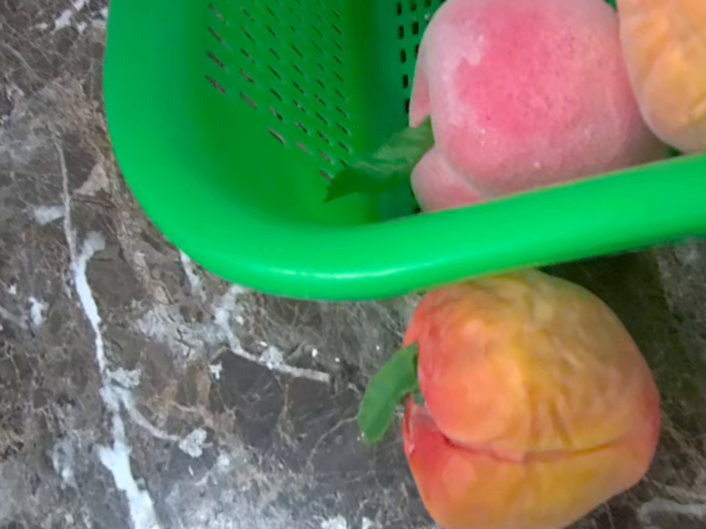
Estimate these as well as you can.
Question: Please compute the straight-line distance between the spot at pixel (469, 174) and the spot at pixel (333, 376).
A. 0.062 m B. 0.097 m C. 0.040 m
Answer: B. 0.097 m

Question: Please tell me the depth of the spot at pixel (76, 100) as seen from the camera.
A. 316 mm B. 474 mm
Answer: A. 316 mm

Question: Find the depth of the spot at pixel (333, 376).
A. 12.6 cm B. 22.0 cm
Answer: B. 22.0 cm

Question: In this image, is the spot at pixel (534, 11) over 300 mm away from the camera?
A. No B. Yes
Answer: A. No

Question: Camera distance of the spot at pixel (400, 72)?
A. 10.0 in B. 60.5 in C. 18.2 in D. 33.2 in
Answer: A. 10.0 in

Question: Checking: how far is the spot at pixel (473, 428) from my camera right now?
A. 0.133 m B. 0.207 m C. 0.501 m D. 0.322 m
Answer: A. 0.133 m

